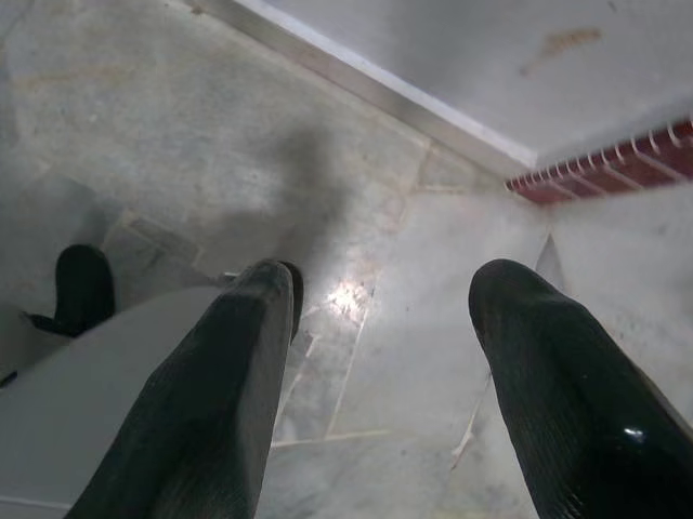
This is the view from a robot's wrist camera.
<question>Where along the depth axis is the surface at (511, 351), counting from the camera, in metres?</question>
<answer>0.081</answer>
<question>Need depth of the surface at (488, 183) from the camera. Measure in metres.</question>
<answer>0.636</answer>
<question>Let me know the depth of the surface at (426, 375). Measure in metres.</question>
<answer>0.641</answer>
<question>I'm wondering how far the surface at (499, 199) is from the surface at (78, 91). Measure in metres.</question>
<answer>0.614</answer>
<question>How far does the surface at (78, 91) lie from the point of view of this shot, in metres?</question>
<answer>0.608</answer>
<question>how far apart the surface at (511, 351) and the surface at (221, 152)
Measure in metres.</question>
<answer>0.597</answer>
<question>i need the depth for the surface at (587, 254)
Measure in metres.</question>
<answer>0.648</answer>
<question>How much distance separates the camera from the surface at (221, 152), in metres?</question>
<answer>0.617</answer>
